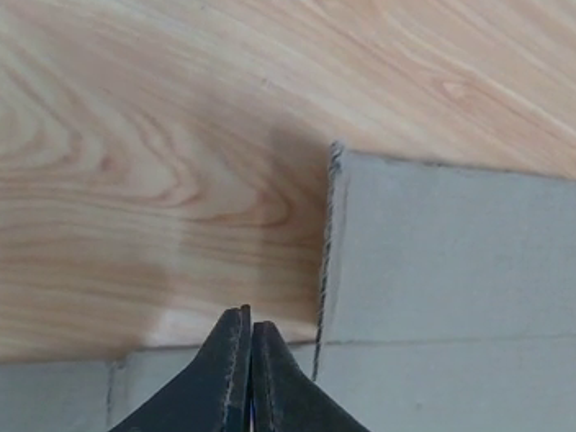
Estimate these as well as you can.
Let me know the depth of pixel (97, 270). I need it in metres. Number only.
0.164
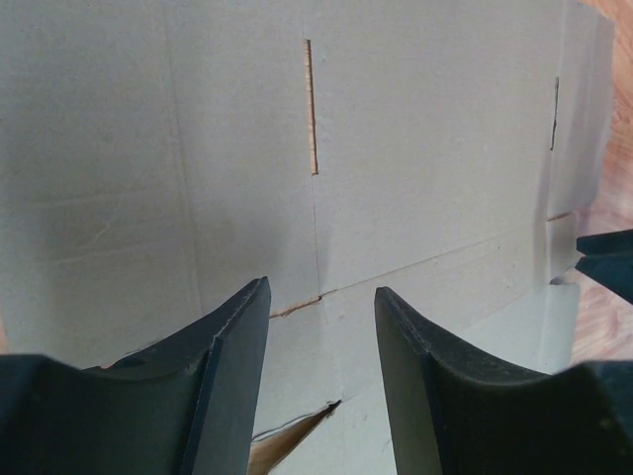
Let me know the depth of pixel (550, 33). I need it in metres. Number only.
0.305
